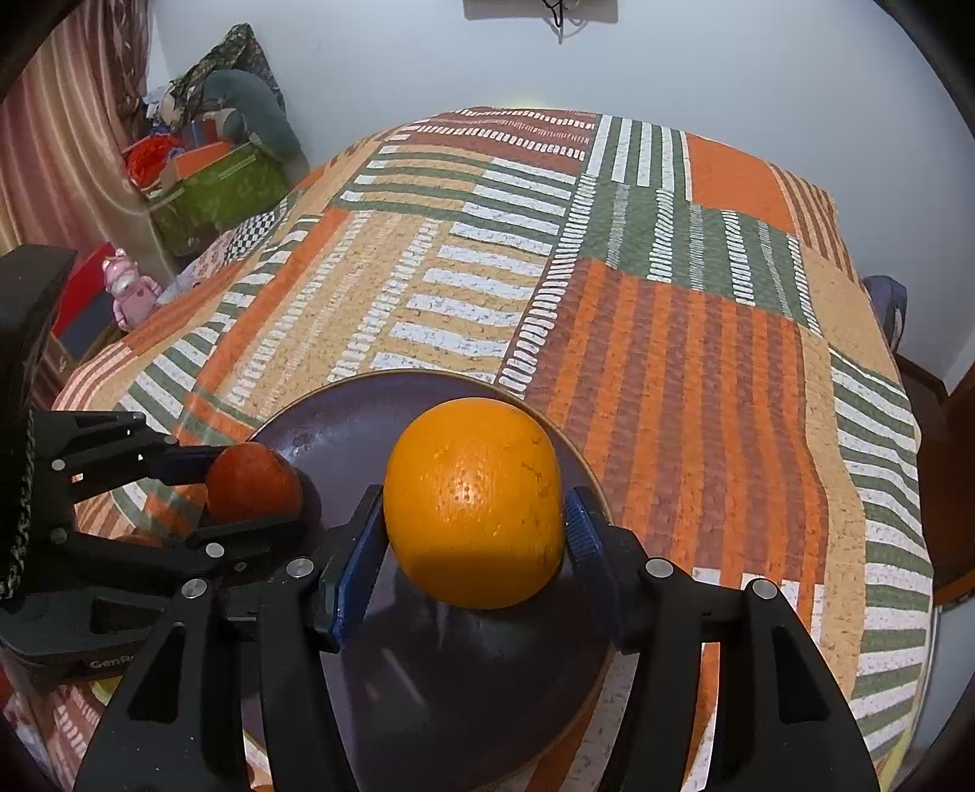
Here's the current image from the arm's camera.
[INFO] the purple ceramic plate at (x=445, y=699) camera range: 10.5 centimetres
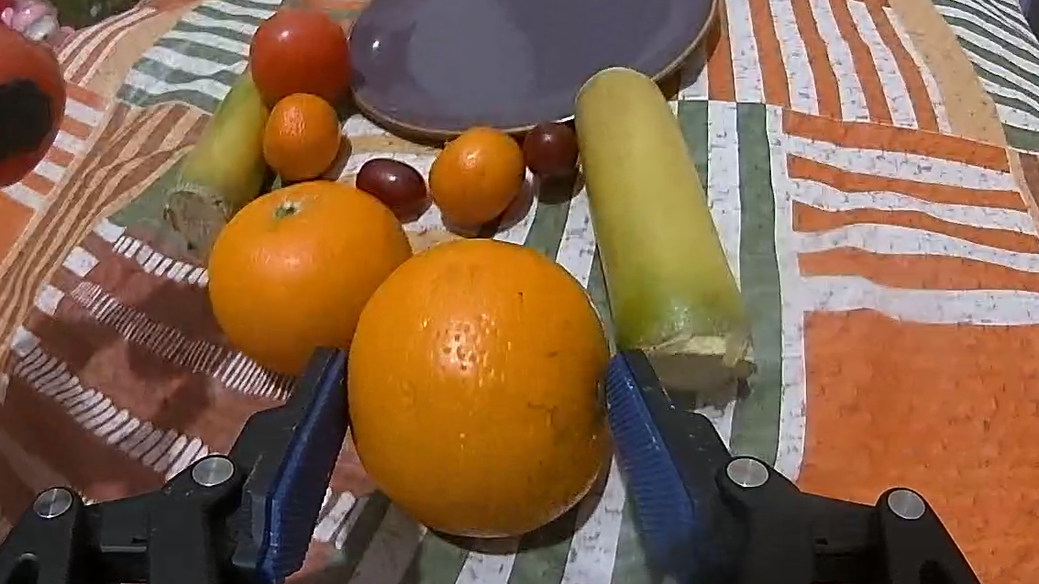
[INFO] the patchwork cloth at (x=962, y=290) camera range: 13.1 centimetres
